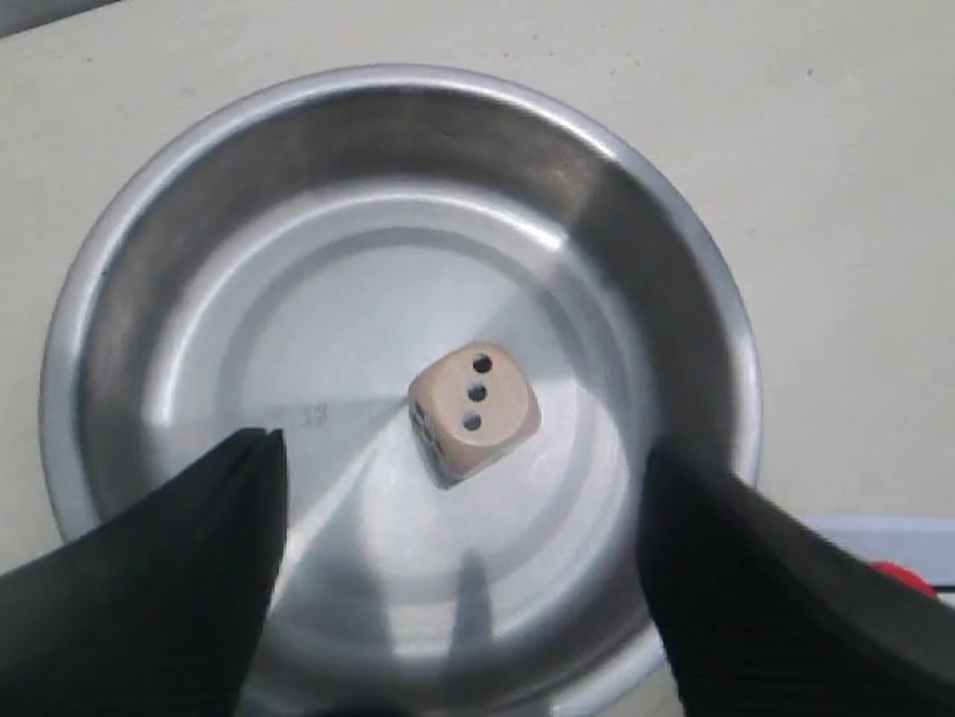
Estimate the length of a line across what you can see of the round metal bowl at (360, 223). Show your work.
Real size ≈ 17.6 cm
Edges: (42, 392), (758, 389)
Size in pixels = sqrt((758 - 42)^2 + (392 - 389)^2) = 716 px
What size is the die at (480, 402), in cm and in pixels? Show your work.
Real size ≈ 3.7 cm
Edges: (418, 438), (526, 377)
Size in pixels = sqrt((526 - 418)^2 + (438 - 377)^2) = 124 px
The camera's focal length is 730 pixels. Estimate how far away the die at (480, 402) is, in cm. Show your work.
Distance from the camera = focal length * real size / size in pixels = 730 * 3.7 / 124 = 21.8 cm
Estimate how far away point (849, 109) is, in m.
0.30
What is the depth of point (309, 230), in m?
0.24
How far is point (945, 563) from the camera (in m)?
0.23
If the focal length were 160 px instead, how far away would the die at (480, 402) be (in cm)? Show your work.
Distance from the camera = focal length * real size / size in pixels = 160 * 3.7 / 124 = 4.8 cm
